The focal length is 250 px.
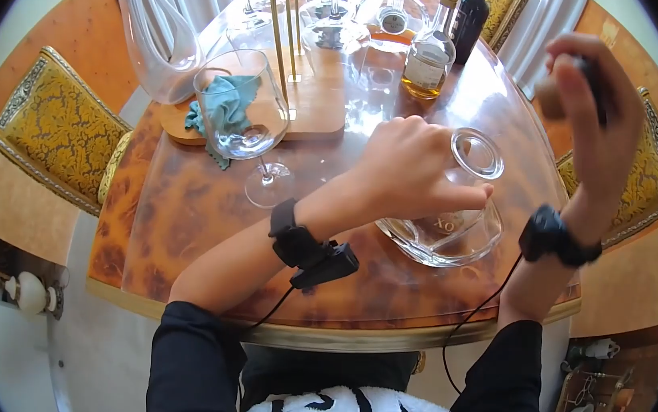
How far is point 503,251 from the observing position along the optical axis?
332 mm

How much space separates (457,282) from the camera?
12.41 inches

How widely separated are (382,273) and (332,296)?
0.076m

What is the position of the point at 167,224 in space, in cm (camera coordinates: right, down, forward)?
(-26.8, 2.8, 34.5)

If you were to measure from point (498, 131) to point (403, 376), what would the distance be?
1.968ft

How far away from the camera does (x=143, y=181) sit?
37.3 cm

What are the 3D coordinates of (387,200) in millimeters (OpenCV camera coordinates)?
(47, -4, 194)

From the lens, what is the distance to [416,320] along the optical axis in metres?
0.298

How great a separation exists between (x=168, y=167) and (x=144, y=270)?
19.3 cm

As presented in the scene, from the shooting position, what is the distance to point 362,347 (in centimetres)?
38.3

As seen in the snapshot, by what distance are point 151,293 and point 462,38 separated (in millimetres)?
878

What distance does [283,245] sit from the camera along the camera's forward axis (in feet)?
0.685

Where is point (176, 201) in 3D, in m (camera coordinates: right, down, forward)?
(-0.256, -0.009, 0.359)

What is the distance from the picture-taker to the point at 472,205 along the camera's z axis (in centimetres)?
18.1

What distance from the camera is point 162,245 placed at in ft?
1.081

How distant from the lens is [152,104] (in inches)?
18.13
